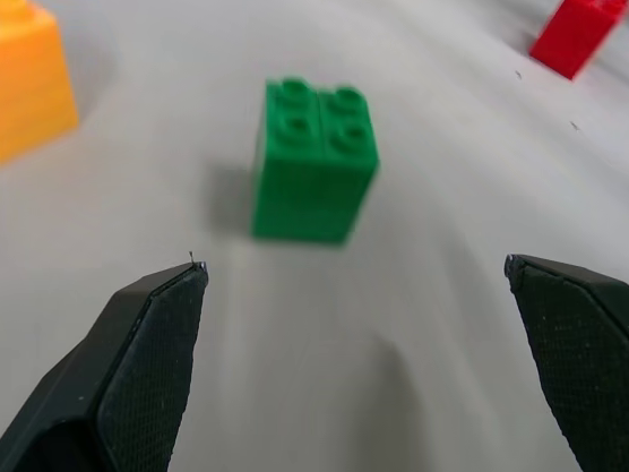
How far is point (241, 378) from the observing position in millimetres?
111

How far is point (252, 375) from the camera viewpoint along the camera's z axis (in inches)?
4.44

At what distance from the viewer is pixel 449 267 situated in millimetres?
150

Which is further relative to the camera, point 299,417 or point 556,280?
point 299,417

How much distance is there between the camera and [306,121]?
12.0 cm

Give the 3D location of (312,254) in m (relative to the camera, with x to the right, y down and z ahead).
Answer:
(-0.001, 0.006, 0.141)

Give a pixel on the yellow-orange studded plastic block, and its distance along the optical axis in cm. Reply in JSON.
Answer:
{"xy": [7, 75], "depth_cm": 12.3}

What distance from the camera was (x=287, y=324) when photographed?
0.125 metres

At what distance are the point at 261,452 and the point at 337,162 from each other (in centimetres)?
7.3

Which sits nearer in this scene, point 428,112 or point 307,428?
point 307,428

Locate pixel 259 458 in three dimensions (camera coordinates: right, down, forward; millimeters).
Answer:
(-13, 51, 100)

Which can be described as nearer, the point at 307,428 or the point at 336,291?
the point at 307,428

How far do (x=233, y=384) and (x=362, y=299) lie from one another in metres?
0.047

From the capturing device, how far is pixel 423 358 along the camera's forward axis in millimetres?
127

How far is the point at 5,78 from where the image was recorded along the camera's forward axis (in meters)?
0.123

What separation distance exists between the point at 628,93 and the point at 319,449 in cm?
29.3

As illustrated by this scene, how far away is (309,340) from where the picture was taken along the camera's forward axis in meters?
0.123
